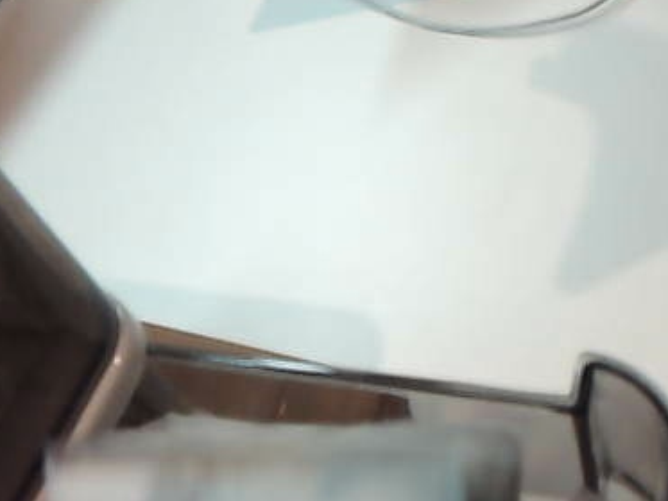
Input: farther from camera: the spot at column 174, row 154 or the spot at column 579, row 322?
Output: the spot at column 174, row 154
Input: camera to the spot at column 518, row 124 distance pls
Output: approx. 425 mm
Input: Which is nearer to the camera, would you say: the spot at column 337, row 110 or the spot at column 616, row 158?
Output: the spot at column 616, row 158
